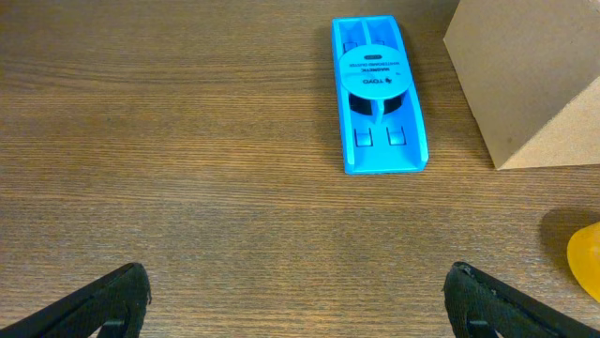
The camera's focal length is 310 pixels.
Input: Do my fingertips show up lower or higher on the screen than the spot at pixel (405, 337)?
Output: higher
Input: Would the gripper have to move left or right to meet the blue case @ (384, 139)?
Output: right
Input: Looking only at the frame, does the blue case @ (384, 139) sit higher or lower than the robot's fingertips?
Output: higher
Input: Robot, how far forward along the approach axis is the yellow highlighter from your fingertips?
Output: 5.9 centimetres
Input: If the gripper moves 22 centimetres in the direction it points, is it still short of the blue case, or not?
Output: no
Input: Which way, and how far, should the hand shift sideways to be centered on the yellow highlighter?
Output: 15.5 centimetres right
